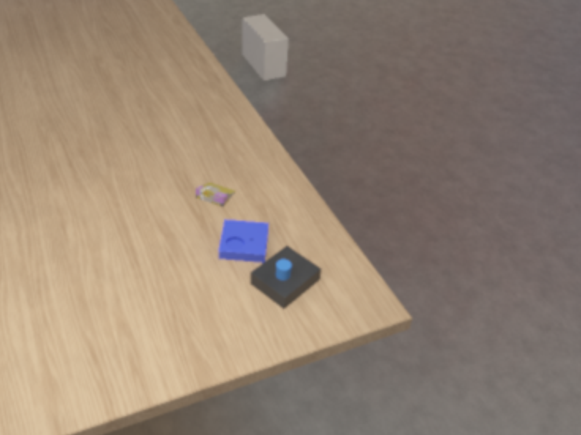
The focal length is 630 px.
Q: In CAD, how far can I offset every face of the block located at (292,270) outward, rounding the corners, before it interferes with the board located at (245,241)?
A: around 0.6 inches
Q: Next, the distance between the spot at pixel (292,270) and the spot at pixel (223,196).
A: around 8.6 inches
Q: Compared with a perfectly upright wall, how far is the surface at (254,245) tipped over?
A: around 89°
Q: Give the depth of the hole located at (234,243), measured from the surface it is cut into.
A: around 0.3 inches
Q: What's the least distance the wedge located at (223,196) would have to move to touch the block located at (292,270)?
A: around 6.5 inches
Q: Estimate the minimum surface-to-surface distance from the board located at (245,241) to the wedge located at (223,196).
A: around 2.1 inches
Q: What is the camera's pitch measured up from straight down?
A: around 48°
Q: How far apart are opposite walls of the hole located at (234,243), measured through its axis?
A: around 1.3 inches
